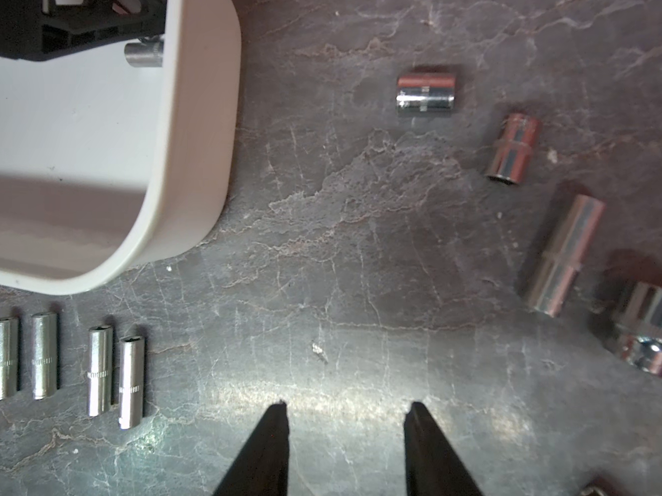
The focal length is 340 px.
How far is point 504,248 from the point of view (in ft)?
0.49

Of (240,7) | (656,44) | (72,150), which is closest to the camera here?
(656,44)

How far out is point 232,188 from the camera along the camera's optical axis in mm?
185

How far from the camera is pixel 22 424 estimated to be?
0.749 ft

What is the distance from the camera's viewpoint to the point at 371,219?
0.17m

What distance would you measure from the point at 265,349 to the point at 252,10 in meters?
0.17

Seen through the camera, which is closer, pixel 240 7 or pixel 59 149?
pixel 240 7

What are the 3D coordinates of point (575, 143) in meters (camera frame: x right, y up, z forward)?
(0.107, 0.043, 0.142)

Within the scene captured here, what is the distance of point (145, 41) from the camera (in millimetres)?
182

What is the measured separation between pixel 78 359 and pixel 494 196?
0.26 metres

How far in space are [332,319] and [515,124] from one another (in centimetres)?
11.8

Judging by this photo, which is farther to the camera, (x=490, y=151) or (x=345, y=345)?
(x=345, y=345)

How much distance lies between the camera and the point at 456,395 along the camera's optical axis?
0.521 ft

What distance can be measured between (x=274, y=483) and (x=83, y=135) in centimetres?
21.6

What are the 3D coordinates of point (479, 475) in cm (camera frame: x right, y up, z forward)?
(6.9, -9.8, 15.7)

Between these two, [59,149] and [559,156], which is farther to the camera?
[59,149]

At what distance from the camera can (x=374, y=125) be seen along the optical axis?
16.4cm

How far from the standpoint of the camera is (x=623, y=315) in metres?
0.13

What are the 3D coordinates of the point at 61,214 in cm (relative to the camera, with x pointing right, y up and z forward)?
(-16.4, 2.0, 21.0)

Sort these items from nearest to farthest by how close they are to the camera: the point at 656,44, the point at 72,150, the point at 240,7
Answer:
the point at 656,44 → the point at 240,7 → the point at 72,150

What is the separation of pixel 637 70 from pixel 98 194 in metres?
0.28

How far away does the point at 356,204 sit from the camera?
168 mm

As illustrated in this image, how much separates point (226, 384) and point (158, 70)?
169 mm
